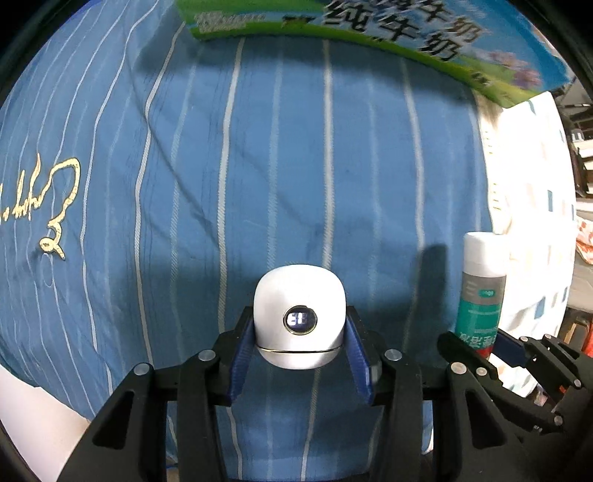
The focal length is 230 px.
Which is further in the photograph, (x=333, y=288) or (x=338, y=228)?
(x=338, y=228)

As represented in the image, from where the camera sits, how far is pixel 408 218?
0.466 ft

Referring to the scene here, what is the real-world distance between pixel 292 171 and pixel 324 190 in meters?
0.02

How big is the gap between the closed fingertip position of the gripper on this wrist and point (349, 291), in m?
0.04

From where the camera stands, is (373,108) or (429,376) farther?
(373,108)

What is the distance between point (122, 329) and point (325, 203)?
0.19 metres

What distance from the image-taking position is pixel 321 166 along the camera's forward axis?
13.6cm

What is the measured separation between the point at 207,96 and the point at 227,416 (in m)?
0.26

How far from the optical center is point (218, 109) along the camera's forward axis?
128 mm

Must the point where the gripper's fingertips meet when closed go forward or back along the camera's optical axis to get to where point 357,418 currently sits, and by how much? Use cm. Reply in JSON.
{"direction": "forward", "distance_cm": 2.6}

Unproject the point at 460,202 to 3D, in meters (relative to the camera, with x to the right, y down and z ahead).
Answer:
(0.127, -0.038, 0.143)

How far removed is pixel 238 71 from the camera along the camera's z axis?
0.12m

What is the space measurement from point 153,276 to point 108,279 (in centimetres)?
5.1

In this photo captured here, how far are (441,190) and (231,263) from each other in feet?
0.52

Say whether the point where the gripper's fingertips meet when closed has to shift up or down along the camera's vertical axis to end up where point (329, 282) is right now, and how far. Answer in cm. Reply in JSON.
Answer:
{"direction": "up", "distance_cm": 2.0}

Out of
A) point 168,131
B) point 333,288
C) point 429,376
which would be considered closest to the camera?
point 429,376

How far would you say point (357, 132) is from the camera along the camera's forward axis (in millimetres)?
135

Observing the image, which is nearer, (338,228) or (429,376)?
(429,376)

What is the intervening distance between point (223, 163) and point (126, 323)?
147mm

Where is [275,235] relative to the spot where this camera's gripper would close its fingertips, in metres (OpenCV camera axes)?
(-0.013, -0.044, 0.009)

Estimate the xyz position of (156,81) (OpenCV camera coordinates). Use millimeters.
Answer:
(-115, -139, 119)

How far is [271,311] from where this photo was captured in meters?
0.10

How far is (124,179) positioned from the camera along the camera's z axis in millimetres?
128

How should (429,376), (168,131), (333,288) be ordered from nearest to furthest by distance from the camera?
1. (429,376)
2. (333,288)
3. (168,131)

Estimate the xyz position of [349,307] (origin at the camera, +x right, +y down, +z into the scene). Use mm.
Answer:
(26, 28, 111)

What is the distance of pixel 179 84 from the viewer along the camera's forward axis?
0.401 ft

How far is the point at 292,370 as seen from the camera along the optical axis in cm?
14.9
